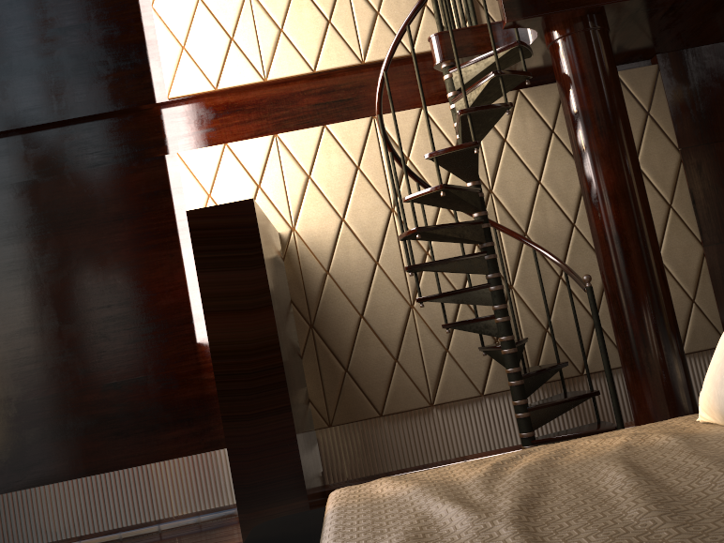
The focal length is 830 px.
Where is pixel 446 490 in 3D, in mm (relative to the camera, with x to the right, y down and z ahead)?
(234, 601, 2312)

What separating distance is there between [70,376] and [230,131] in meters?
1.72

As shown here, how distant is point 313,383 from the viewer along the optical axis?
4883mm

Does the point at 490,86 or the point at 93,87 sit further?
the point at 93,87

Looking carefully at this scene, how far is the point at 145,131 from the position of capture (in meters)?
5.09

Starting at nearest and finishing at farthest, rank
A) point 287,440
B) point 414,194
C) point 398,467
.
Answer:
point 287,440, point 414,194, point 398,467

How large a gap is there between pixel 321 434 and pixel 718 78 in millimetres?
3248

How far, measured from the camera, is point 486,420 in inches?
193

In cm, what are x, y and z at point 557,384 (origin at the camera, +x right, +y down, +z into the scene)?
(115, 67, 490)

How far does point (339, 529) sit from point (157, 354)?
118 inches

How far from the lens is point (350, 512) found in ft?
7.65

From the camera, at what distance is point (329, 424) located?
487 cm

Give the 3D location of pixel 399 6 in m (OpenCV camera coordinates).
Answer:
(0.23, -1.64, 5.07)

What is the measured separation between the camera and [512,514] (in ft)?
6.06

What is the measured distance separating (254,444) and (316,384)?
4.11 feet

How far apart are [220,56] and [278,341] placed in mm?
2160

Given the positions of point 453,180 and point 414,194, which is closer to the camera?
point 414,194

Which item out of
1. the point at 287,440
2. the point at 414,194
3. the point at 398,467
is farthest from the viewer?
the point at 398,467

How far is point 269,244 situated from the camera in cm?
415

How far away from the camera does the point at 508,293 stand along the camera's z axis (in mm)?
4779

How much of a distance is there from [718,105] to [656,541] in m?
4.18

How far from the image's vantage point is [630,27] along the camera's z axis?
4430 millimetres

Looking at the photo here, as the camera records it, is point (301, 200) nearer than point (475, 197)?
No
